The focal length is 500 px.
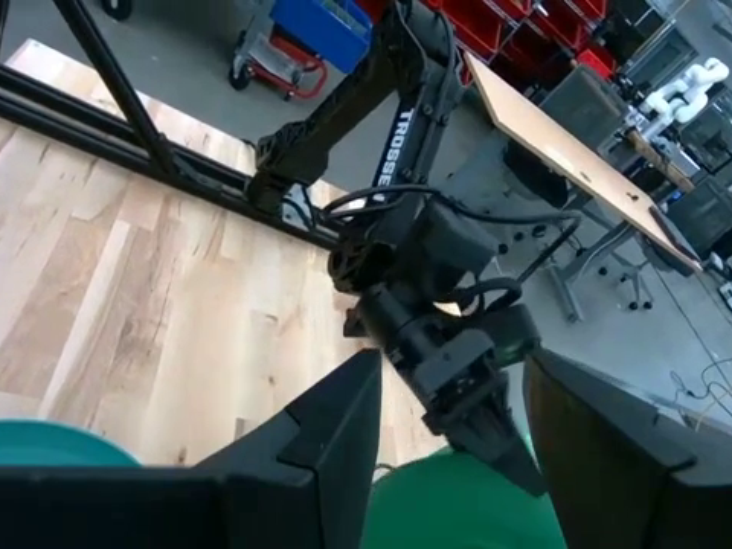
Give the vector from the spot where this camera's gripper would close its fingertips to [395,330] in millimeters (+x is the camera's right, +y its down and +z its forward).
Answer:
(5, 26, 289)

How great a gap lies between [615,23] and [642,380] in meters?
3.18

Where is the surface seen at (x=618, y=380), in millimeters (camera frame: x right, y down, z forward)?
(1566, 657, 2911)

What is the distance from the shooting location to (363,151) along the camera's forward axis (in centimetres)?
305.9

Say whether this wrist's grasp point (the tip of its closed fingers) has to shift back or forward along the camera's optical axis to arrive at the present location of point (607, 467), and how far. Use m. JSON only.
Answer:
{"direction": "back", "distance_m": 0.041}

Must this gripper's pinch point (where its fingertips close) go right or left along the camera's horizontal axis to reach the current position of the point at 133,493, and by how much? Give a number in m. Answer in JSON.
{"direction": "left", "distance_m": 0.036}

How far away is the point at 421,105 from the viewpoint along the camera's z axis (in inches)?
17.71

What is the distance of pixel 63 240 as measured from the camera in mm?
577

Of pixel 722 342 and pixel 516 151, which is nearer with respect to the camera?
pixel 516 151

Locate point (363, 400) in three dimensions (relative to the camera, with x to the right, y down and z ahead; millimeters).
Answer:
(0, 21, 81)

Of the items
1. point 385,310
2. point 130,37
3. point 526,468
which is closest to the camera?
point 526,468

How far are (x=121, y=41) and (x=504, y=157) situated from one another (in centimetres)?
205.8

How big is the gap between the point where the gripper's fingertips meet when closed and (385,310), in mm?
298

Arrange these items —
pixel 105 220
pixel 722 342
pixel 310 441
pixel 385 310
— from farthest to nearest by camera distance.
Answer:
pixel 722 342 > pixel 105 220 > pixel 385 310 > pixel 310 441

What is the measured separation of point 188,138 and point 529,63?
4.46 meters

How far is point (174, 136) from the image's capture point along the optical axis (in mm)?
787

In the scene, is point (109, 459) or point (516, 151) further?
point (516, 151)

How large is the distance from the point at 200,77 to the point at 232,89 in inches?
6.26

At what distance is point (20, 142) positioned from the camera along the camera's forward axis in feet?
2.06

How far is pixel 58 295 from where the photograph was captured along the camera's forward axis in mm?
534

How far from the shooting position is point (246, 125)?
2409 mm

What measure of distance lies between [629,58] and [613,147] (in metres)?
1.60

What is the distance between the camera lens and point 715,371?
13.110 feet

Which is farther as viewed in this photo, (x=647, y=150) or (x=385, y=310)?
(x=647, y=150)

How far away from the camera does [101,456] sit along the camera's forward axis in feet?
1.42

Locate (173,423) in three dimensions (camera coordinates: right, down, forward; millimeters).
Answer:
(-195, 152, 515)

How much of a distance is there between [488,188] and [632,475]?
3.25 metres
